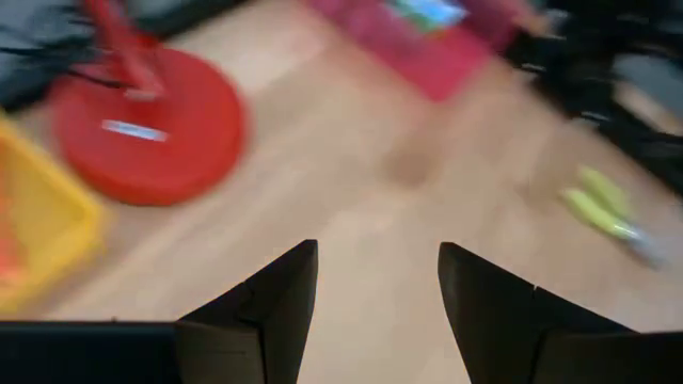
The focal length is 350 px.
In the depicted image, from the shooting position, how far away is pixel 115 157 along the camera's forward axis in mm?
255

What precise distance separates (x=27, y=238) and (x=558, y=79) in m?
0.610

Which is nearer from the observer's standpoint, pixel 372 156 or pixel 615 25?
pixel 372 156

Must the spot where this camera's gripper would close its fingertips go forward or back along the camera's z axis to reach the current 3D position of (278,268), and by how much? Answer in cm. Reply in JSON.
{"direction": "back", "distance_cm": 2.7}

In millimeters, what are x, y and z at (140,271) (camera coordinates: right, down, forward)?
(-149, 55, 250)

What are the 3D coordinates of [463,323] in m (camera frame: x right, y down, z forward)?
(0.030, 0.032, 0.087)

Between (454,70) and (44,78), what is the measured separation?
0.382 meters

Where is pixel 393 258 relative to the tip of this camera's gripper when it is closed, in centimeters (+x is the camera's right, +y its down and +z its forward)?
(3.4, 3.8, 20.5)

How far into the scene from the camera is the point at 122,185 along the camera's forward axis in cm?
25.3

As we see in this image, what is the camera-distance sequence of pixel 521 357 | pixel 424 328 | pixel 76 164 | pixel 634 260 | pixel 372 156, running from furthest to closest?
pixel 634 260 → pixel 372 156 → pixel 424 328 → pixel 76 164 → pixel 521 357

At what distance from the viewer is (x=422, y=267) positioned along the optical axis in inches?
12.55

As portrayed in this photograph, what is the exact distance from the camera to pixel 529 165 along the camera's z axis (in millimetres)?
422

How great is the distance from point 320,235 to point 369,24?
0.257 meters

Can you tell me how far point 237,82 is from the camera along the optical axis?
34.9cm

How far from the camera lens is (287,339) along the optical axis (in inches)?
2.86

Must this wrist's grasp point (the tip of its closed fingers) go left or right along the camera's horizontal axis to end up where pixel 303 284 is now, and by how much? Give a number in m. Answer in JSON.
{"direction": "left", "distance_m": 0.020}

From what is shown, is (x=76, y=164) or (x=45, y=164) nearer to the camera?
(x=45, y=164)

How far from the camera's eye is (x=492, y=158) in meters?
0.408

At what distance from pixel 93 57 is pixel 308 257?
31.0cm

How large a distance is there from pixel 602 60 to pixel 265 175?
45.7cm

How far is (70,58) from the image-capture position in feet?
0.926

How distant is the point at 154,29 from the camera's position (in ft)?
1.079

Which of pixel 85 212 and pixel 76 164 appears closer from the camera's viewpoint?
pixel 85 212

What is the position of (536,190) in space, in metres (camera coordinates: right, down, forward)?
(0.226, -0.006, 0.406)

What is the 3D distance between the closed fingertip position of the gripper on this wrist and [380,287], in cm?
20.0

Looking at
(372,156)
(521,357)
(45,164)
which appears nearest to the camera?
(521,357)

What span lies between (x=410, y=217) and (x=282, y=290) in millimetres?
279
